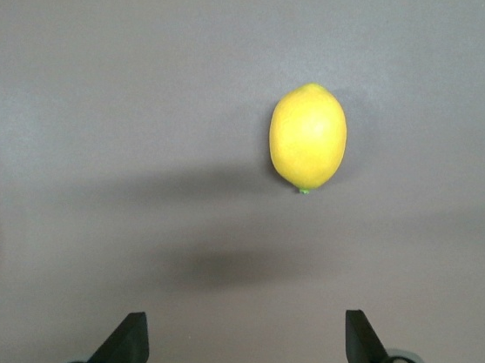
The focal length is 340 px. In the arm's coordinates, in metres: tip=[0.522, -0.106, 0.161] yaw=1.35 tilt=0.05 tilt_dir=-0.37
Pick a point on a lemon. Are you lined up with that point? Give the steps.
Lemon: pixel (308, 124)
Spot straight below the gripper: (257, 224)
Error right in the image ≈ 0.041 m
Error up in the image ≈ 0.094 m
Image right, in the arm's axes = (cos(yaw), sin(yaw)) = (cos(1.35), sin(1.35)) = (0.219, 0.976)
Image up, in the arm's axes = (-sin(yaw), cos(yaw)) = (-0.976, 0.219)
Move = error right * image right + error up * image up = 0.041 * (0.219, 0.976) + 0.094 * (-0.976, 0.219) = (-0.083, 0.061) m
New position = tip + move = (0.522, -0.106) + (-0.083, 0.061) = (0.439, -0.045) m
Distance to move = sqrt((-0.083)^2 + 0.061^2) = 0.103 m
Lined up (within 0.02 m)? 0.103 >= 0.02, so no
